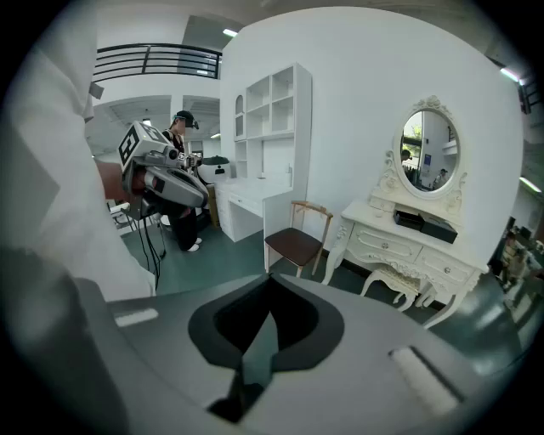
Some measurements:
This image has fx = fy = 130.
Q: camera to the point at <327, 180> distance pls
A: 115.3 centimetres
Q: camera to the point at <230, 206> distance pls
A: 142.9 centimetres
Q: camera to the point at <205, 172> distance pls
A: 176.4 centimetres
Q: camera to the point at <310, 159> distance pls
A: 121.0 centimetres
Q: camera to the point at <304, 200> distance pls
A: 138.2 centimetres
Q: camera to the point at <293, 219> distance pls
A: 122.6 centimetres
